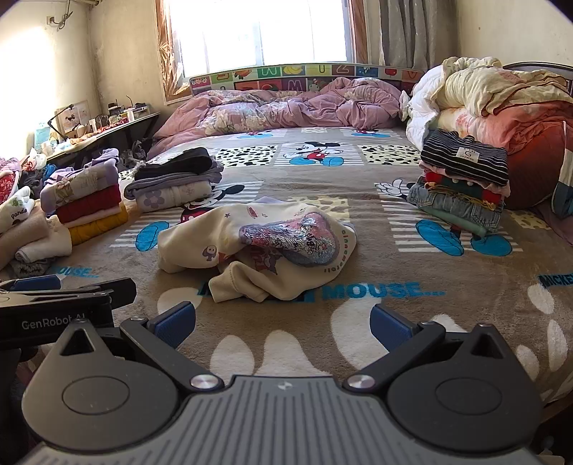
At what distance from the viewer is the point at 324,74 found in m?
1.600

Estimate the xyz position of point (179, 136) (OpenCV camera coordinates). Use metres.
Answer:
(-0.667, -0.683, 1.548)

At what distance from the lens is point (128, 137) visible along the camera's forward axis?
1.961 metres

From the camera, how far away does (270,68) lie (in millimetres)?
1609

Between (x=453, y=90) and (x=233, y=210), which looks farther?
(x=453, y=90)

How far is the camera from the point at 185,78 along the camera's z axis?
5.687 ft

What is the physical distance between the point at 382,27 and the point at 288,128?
3.521ft

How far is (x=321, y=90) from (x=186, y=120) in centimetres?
95.6

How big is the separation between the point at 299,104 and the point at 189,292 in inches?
57.00

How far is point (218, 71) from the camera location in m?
1.689

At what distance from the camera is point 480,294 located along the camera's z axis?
328mm

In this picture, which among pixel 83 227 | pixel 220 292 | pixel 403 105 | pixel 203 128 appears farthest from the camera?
pixel 203 128

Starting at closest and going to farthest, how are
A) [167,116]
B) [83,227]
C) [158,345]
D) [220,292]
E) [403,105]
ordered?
1. [158,345]
2. [220,292]
3. [83,227]
4. [403,105]
5. [167,116]

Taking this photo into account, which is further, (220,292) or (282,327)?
(220,292)

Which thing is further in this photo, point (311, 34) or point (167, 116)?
point (167, 116)

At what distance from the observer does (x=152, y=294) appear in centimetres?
39.5

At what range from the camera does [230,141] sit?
1.305 metres

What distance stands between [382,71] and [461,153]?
1.537 m

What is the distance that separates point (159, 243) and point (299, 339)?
27.7cm

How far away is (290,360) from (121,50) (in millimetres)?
2597

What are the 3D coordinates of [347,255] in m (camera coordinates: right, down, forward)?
(0.101, 0.022, 0.409)

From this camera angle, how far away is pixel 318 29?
4.986 ft

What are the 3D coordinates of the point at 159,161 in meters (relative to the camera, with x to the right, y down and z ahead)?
(-0.586, -0.381, 1.140)
